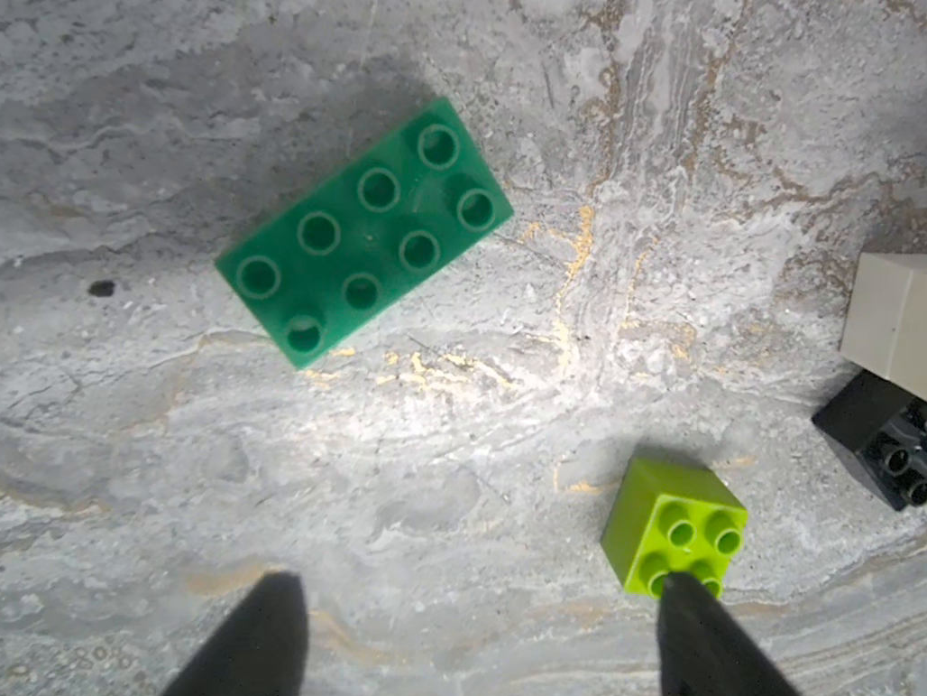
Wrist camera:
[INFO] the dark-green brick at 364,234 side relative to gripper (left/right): Left
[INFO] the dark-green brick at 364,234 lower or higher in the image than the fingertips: Higher
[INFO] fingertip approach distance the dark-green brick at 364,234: 0.066 m
